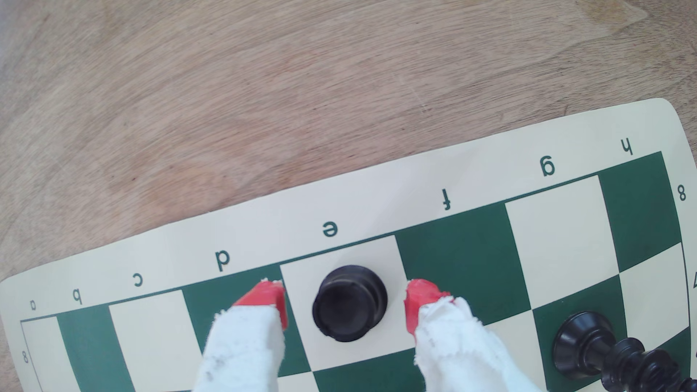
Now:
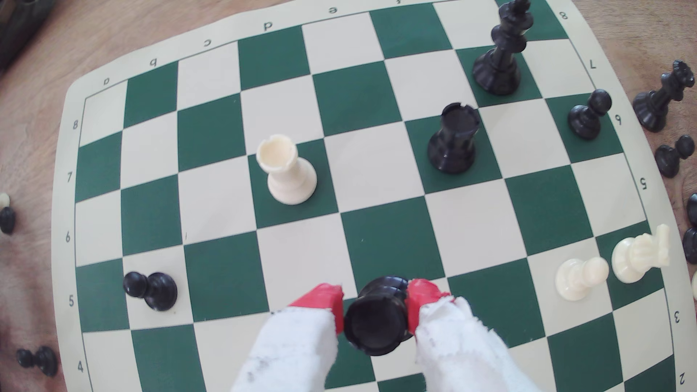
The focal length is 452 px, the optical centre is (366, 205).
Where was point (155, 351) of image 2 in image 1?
out of view
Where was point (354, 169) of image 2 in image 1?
out of view
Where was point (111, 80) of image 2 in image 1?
[38, 307]
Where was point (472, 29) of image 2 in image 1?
[557, 260]
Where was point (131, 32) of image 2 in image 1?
[34, 219]
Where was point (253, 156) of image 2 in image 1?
out of view
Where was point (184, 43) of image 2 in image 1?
[105, 272]
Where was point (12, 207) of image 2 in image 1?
out of view
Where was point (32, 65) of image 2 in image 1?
out of view
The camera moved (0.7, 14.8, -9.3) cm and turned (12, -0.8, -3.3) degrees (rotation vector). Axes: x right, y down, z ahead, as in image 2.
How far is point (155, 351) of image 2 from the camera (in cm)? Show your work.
Match in image 1: out of view, so can't triangulate
Depth: about 17.6 cm
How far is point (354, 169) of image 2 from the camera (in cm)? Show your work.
Match in image 1: out of view, so can't triangulate
Depth: about 19.9 cm
